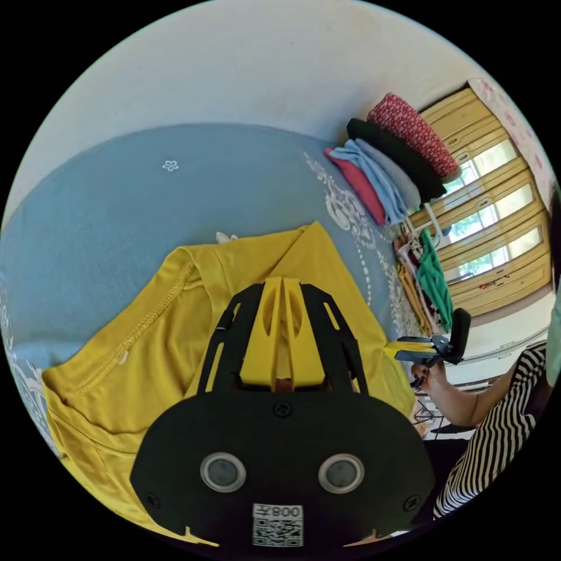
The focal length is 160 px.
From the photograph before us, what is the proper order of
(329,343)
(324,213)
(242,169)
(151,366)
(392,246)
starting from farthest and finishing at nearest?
(392,246), (324,213), (242,169), (151,366), (329,343)

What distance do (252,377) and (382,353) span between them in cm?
31.9

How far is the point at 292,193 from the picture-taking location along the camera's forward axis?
0.913ft

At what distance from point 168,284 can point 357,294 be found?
27.7 centimetres

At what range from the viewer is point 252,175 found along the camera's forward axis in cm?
23.1

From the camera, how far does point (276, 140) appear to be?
319 millimetres

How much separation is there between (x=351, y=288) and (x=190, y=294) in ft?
0.78

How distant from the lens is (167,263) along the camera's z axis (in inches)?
4.98

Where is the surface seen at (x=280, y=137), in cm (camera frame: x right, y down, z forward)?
(-0.4, -40.1, 33.9)

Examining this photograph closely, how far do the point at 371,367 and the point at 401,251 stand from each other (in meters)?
0.46

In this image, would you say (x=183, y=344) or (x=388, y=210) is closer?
(x=183, y=344)

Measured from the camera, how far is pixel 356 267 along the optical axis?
0.33m

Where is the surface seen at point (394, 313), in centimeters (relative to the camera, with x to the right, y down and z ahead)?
(31.2, 7.9, 39.0)

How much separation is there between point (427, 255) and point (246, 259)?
0.61 meters

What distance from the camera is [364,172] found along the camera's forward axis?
43.1 cm

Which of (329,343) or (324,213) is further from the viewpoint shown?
(324,213)

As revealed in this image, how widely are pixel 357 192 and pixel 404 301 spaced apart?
412 mm

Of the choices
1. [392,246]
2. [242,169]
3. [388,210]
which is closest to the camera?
[242,169]

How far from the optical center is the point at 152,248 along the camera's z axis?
12.5 cm

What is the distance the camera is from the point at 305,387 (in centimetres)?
6.1

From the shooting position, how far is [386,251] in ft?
1.60

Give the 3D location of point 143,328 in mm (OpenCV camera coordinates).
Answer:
(-114, 36, 103)

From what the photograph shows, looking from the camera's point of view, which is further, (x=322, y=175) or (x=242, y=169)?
(x=322, y=175)
